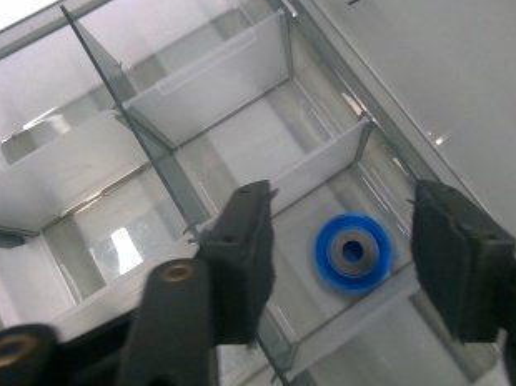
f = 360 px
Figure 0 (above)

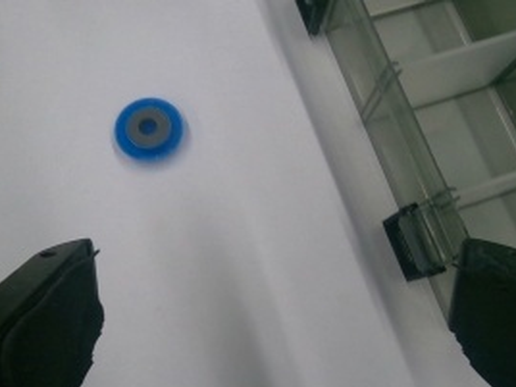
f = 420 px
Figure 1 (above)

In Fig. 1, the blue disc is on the left.
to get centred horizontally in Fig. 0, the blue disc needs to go left.
